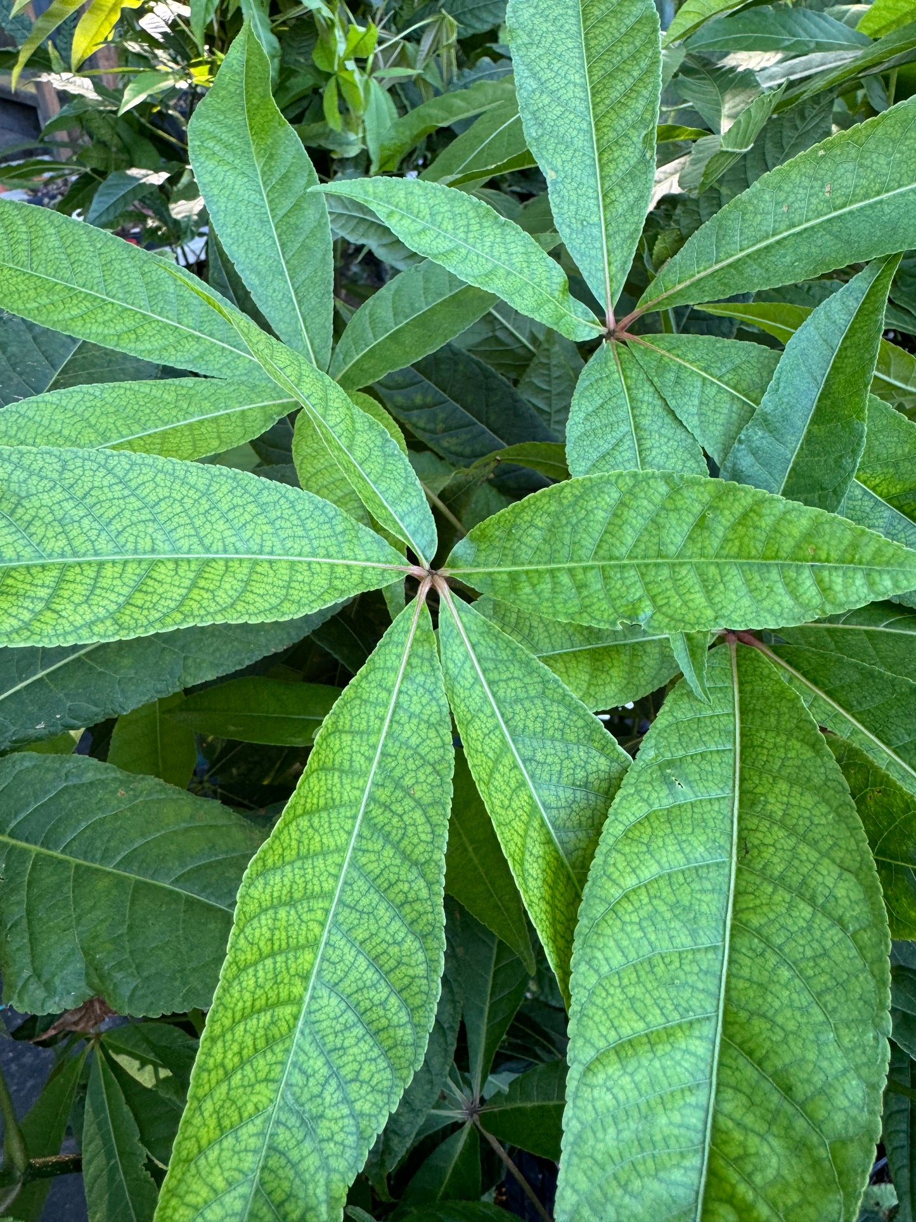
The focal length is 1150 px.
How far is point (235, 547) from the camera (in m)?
0.258
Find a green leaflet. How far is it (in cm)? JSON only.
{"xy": [532, 768], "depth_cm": 27.1}
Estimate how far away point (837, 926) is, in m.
0.253
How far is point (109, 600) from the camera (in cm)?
24.6
